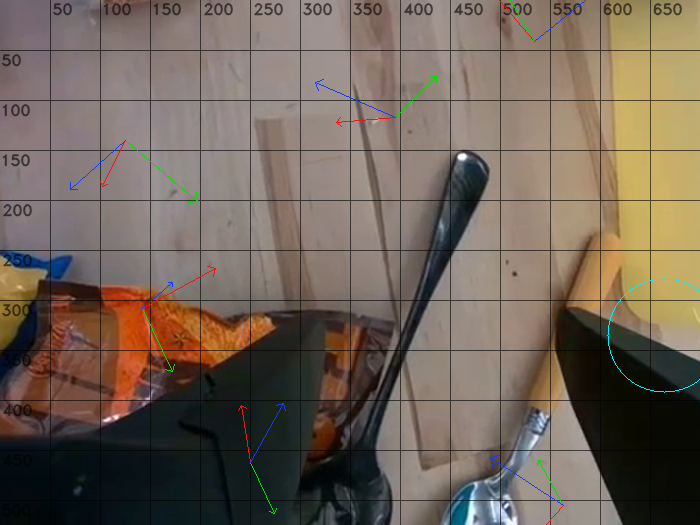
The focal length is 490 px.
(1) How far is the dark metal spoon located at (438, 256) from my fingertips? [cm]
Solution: 11 cm.
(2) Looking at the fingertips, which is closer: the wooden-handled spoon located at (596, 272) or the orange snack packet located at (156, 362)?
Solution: The orange snack packet.
